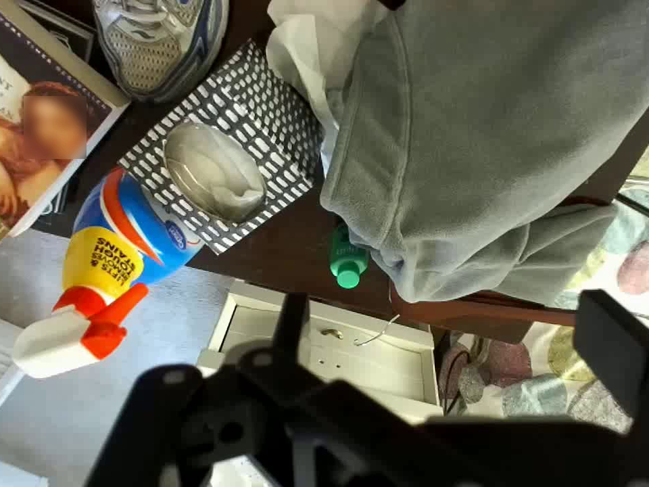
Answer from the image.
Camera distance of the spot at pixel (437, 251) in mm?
407 mm
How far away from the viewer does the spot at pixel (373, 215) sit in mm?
375 mm
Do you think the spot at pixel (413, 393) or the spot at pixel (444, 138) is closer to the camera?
the spot at pixel (444, 138)
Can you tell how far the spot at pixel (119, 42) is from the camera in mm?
427 mm
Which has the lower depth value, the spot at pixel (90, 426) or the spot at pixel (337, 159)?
the spot at pixel (337, 159)
